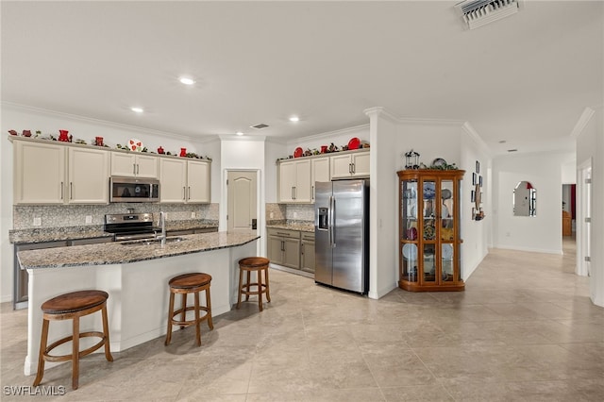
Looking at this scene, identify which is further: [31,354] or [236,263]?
[236,263]

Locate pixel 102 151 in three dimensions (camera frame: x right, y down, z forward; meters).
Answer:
(-3.27, -0.81, 4.70)

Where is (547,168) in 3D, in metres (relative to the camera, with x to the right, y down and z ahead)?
(6.59, -0.87, 7.69)

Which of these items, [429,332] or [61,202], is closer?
[429,332]

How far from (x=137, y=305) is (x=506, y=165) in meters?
9.54

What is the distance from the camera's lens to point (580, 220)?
17.8 ft

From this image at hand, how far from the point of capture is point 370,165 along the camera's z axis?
4473 millimetres

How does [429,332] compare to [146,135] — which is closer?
[429,332]

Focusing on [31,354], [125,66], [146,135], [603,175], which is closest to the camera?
[31,354]

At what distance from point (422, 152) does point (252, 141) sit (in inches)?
131

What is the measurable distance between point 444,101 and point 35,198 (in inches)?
231

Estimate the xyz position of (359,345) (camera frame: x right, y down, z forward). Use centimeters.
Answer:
(58, 146, 290)

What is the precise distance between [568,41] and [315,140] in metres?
4.18

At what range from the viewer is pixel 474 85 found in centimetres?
338

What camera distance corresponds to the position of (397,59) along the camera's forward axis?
110 inches

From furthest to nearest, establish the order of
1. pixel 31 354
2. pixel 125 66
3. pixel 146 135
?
pixel 146 135 → pixel 125 66 → pixel 31 354

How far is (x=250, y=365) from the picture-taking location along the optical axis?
8.34 ft

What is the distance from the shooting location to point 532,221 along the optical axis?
7.88m

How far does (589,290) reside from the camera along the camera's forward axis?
4.58m

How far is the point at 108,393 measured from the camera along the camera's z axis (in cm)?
217

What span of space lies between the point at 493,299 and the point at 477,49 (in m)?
3.51

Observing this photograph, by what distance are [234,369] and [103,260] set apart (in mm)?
1478

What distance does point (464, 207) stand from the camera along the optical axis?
516 centimetres
